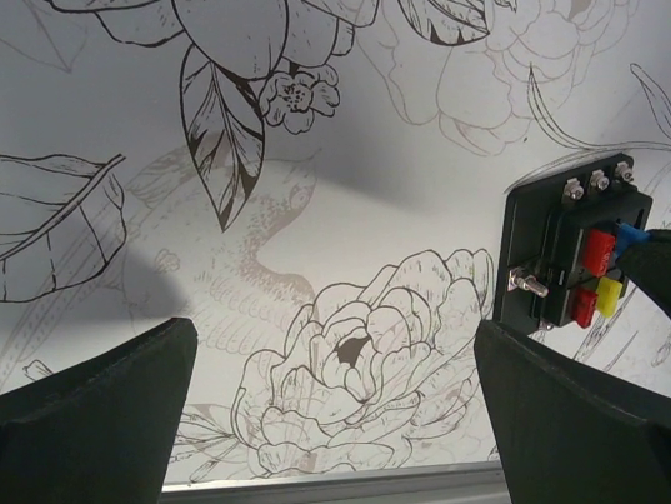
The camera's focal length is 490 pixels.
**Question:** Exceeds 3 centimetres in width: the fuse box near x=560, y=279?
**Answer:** Yes

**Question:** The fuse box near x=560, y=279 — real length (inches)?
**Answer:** Approximately 2.9 inches

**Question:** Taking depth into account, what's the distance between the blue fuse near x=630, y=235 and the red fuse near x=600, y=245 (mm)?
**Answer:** Approximately 12 millimetres

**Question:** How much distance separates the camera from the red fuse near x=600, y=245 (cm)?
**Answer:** Approximately 20.4 centimetres

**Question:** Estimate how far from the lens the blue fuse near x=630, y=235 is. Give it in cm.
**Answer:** Approximately 19.9 centimetres

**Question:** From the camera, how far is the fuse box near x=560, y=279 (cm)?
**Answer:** Approximately 21.9 centimetres

